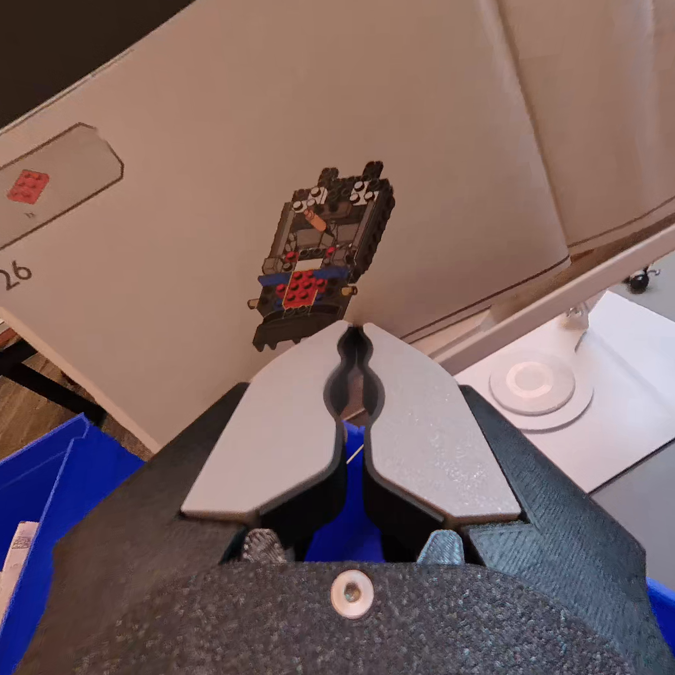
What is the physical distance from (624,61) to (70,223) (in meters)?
0.176

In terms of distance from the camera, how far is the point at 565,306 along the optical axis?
0.437ft

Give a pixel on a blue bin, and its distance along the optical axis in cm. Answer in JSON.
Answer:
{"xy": [32, 500], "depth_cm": 41.6}

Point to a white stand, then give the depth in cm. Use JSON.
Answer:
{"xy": [618, 387], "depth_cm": 24.2}

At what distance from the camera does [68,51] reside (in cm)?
10.5

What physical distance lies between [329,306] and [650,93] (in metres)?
0.123

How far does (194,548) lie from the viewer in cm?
5.7

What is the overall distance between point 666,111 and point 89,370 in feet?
0.715

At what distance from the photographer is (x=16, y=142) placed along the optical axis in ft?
0.343

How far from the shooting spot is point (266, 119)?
104mm

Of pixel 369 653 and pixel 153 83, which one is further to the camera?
pixel 153 83

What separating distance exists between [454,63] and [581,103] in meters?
0.047

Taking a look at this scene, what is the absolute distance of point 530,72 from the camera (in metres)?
0.110

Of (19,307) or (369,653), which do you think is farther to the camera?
(19,307)

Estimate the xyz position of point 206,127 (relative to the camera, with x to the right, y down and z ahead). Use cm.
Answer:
(-3.6, -5.8, 10.3)

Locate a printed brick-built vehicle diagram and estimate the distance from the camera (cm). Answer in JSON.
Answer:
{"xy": [325, 252], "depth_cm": 12.0}

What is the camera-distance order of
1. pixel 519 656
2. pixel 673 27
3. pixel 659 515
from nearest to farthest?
pixel 519 656
pixel 673 27
pixel 659 515

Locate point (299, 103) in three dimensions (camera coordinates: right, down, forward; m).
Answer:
(-0.010, -0.065, 0.103)

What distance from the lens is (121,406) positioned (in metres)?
0.143

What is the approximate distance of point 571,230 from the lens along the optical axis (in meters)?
0.129

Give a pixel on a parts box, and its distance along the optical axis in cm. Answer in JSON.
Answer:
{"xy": [27, 187], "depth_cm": 10.9}
